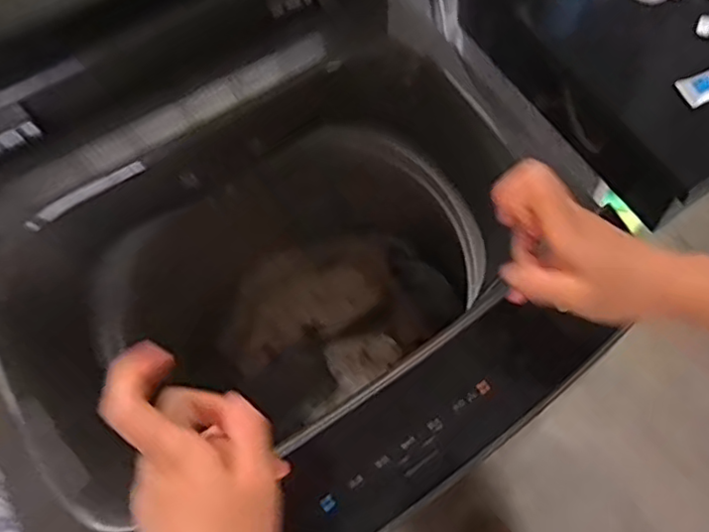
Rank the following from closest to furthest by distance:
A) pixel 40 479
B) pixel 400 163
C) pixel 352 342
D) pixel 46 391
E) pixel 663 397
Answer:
1. pixel 40 479
2. pixel 46 391
3. pixel 400 163
4. pixel 352 342
5. pixel 663 397

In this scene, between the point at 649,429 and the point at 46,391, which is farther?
the point at 649,429

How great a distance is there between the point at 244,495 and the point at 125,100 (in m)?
0.53

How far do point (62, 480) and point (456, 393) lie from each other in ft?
1.26

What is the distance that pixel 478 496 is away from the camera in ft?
4.24

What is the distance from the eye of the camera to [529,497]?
1338 millimetres

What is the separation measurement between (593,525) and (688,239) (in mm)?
779

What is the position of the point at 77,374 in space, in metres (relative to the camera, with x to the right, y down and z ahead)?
(-0.263, 0.104, 0.697)

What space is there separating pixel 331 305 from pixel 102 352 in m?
0.44

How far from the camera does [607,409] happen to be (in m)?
1.35

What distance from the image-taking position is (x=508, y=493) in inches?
52.77

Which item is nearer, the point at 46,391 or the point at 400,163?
the point at 46,391

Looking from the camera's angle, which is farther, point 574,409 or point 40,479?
point 574,409

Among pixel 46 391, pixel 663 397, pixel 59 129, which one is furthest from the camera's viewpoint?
pixel 663 397

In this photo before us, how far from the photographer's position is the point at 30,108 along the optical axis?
0.67m

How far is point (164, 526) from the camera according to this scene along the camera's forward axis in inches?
13.92

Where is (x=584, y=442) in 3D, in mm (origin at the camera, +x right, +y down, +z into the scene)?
(505, 385, 1353)

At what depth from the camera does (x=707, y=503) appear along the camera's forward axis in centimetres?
127.3

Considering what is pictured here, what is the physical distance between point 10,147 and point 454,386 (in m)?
0.51

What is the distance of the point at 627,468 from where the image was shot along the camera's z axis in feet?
4.36

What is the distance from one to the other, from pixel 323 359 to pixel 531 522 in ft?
2.00

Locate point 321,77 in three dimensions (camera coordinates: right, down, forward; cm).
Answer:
(-3.4, -21.7, 74.3)

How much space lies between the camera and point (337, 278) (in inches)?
43.55
